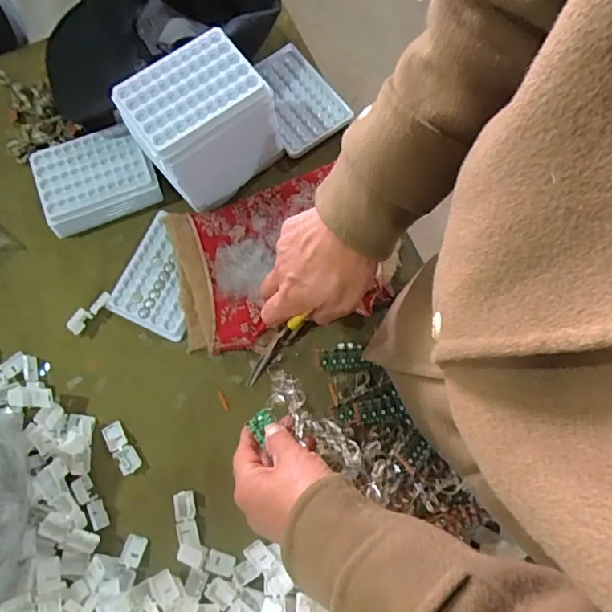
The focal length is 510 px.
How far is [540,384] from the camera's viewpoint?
0.203 m

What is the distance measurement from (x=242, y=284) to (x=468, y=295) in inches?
14.21

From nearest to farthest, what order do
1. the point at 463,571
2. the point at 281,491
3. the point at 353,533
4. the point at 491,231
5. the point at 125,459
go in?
the point at 491,231, the point at 463,571, the point at 353,533, the point at 281,491, the point at 125,459

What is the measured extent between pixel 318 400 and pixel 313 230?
0.215m

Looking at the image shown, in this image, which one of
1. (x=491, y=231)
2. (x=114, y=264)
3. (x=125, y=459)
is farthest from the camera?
(x=114, y=264)

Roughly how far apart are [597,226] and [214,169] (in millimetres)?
416

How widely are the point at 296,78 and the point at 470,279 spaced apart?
1.617 ft

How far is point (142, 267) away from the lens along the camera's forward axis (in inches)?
22.19

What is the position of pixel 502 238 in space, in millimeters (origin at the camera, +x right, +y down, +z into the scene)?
(76, -26, 197)

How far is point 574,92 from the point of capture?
17.0cm

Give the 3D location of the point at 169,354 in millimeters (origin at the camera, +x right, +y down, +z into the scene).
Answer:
(-147, 53, 547)

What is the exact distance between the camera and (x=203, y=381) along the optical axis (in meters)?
0.538

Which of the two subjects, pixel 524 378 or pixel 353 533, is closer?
pixel 524 378

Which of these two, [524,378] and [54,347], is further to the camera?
[54,347]

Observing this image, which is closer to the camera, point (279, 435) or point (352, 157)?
point (352, 157)

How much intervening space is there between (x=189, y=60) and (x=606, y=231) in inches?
17.07

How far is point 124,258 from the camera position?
58.3 centimetres

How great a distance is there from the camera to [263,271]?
1.813ft

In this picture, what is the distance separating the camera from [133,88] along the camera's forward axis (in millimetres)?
477

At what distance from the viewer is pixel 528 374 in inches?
8.15

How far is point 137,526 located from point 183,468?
68mm

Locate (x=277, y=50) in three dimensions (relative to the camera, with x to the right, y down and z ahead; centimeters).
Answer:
(-3.5, -31.5, 62.2)

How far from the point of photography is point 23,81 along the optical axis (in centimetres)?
62.4
